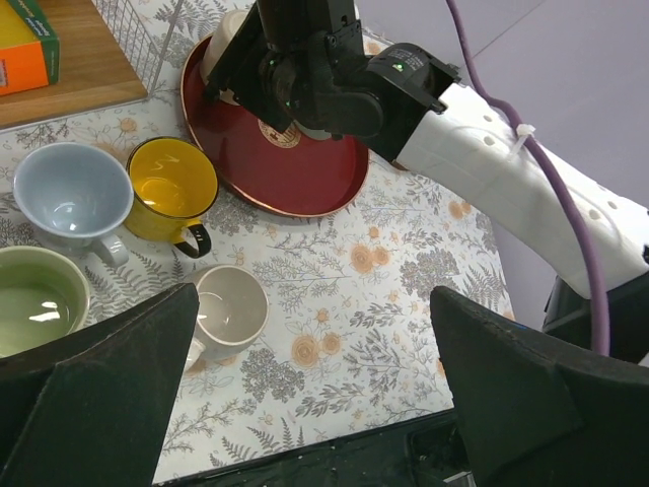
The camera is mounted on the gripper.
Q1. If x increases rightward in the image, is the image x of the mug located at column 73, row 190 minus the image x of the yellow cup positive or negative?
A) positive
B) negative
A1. B

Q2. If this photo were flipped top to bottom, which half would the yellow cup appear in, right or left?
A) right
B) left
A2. B

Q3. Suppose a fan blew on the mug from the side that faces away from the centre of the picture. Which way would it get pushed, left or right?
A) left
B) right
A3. B

